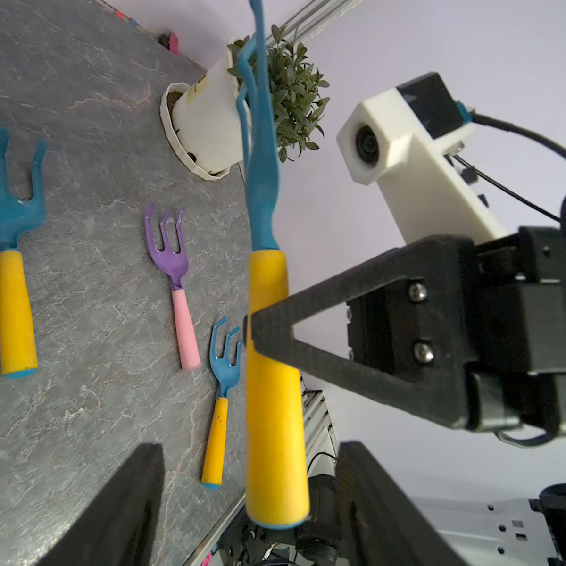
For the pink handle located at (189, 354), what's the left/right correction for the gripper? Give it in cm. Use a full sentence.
Lining my fingers up with the pink handle located at (189, 354) takes a sideways move of 7.1 cm left.
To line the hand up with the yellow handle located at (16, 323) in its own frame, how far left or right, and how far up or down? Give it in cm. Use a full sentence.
The in-plane displacement from the gripper axis to the yellow handle located at (16, 323) amounts to 19.0 cm left and 6.2 cm down.
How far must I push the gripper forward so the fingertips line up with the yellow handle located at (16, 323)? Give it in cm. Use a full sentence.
The approach-axis offset between the TCP and the yellow handle located at (16, 323) is 15.8 cm.
